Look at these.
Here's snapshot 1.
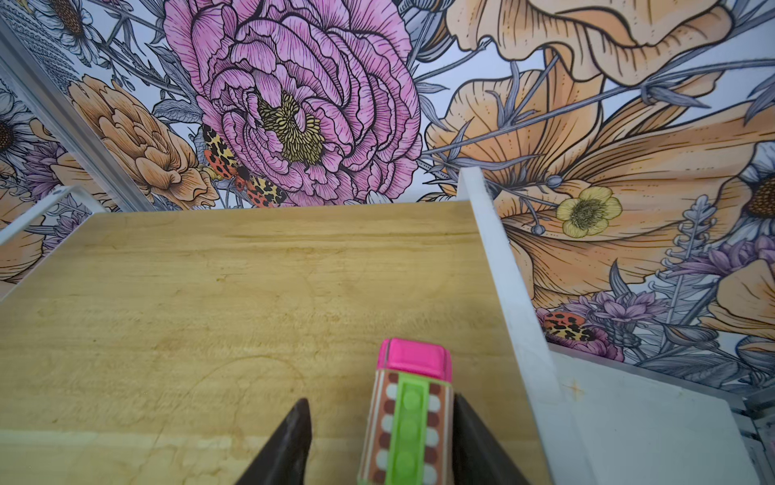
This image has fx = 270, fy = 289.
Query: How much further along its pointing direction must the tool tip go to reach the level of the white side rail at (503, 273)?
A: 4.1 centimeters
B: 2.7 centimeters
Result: A
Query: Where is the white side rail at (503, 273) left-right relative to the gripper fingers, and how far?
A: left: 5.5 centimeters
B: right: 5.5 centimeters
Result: B
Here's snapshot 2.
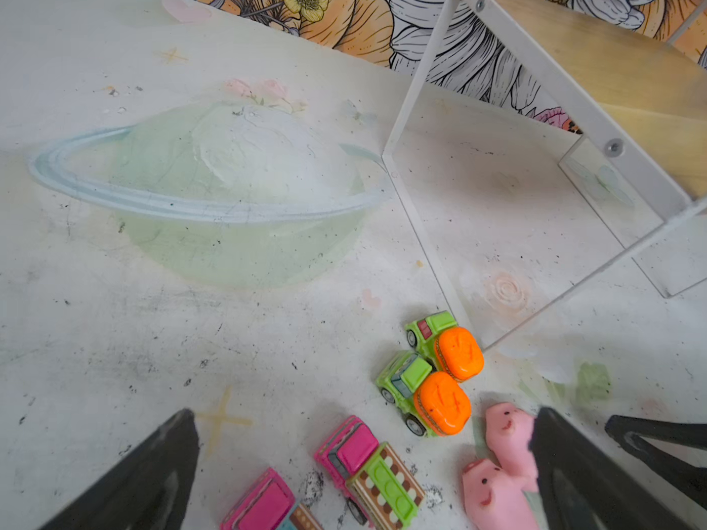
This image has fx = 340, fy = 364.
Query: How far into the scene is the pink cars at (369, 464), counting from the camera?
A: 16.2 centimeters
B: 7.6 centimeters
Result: A
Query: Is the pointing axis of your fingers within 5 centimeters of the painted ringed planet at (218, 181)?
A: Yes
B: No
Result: B
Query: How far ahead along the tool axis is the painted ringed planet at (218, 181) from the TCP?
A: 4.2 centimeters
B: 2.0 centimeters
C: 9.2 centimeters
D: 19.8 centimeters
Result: D
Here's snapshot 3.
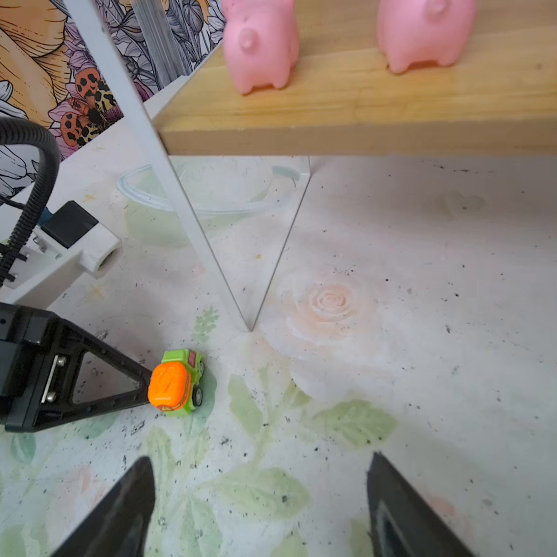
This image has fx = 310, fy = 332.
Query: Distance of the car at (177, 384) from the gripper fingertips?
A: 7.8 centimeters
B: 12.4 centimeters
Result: B
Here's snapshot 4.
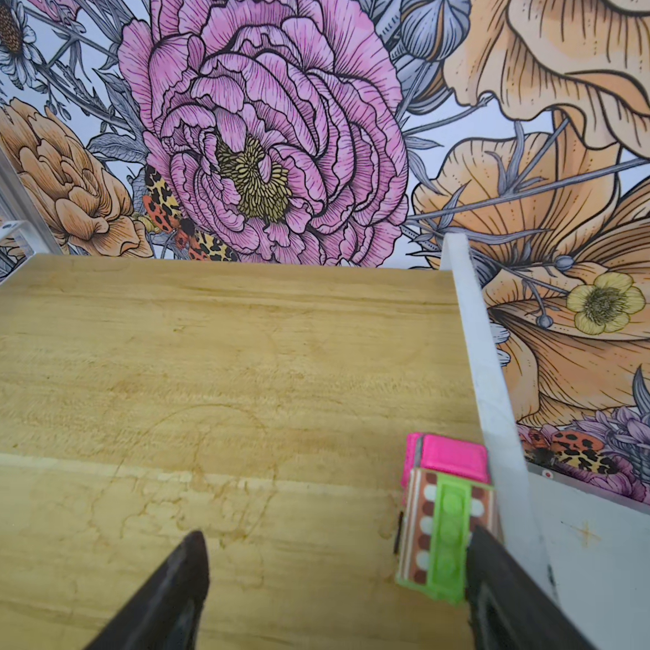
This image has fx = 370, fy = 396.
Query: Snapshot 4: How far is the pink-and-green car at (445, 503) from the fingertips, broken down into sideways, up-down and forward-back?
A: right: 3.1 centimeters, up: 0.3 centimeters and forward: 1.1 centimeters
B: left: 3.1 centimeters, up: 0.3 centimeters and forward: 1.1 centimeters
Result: A
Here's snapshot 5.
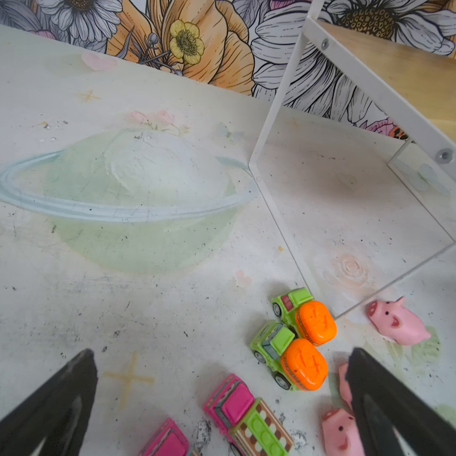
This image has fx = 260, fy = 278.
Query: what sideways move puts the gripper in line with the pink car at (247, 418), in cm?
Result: right: 1.5 centimeters
